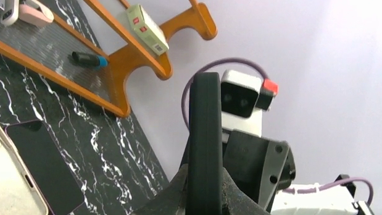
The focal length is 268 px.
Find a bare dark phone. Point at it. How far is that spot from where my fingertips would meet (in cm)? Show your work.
Where the fingertips would meet: pixel (204, 171), depth ≈ 14.9 cm
Bare dark phone: pixel (45, 168), depth ≈ 38.3 cm
Ahead = object depth - fingertip depth = 38.3 - 14.9 = 23.4 cm
Right of the fingertips ≈ -23.4 cm
Down from the fingertips ≈ 2.4 cm
Total distance = sqrt(ahead^2 + right^2 + down^2) = sqrt(23.4^2 + (-23.4)^2 + 2.4^2) = 33.2 cm
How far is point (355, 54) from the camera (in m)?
0.69
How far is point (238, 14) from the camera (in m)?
0.71
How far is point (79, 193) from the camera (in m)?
0.42
